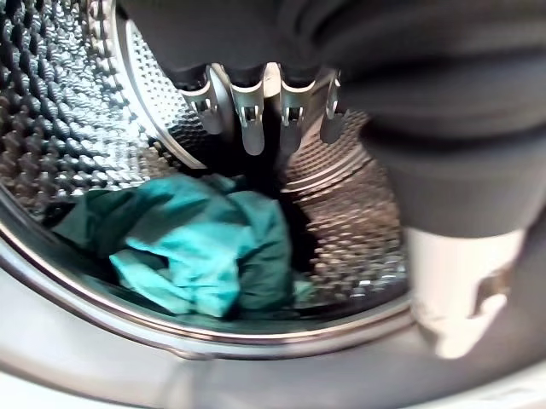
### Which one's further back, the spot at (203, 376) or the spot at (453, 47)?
the spot at (203, 376)

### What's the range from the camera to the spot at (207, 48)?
approximately 3.1 inches

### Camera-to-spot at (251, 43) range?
approximately 2.9 inches

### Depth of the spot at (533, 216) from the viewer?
approximately 2.8 inches

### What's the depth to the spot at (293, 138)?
approximately 6.9 inches

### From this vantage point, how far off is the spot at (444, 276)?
approximately 3.5 inches

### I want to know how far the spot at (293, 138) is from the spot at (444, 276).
approximately 4.8 inches

